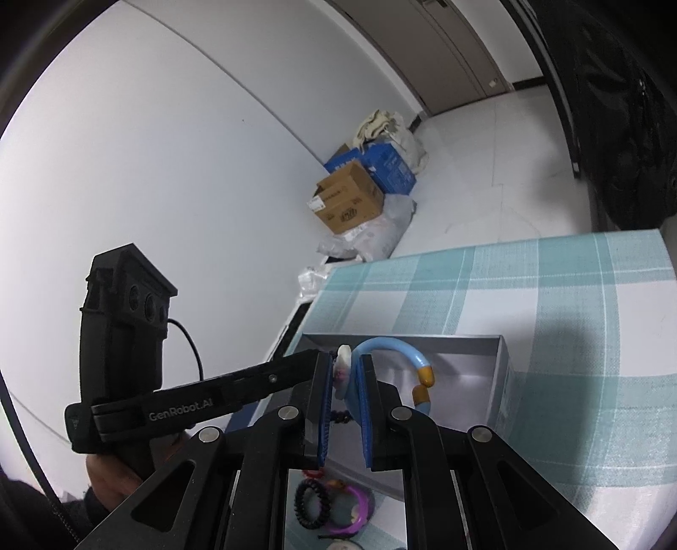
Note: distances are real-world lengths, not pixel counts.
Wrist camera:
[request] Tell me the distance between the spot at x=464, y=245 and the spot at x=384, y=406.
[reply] I'd say 0.867 m.
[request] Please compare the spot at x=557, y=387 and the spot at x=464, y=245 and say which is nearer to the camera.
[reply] That would be the spot at x=557, y=387.
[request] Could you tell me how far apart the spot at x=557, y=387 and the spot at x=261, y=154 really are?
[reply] 1.220 m
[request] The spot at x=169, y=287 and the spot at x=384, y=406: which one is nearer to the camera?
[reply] Going with the spot at x=384, y=406.
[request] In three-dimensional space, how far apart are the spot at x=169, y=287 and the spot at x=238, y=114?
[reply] Close to 1.134 m.
